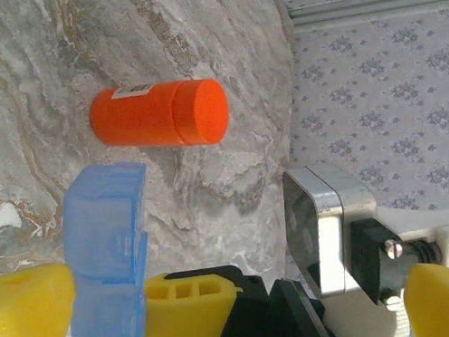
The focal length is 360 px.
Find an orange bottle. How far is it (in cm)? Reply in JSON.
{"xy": [144, 112], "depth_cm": 27.5}
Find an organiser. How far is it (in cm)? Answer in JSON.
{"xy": [104, 231], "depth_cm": 10.2}
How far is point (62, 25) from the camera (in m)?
0.281
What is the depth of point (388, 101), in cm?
73.4
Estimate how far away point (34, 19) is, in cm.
26.1
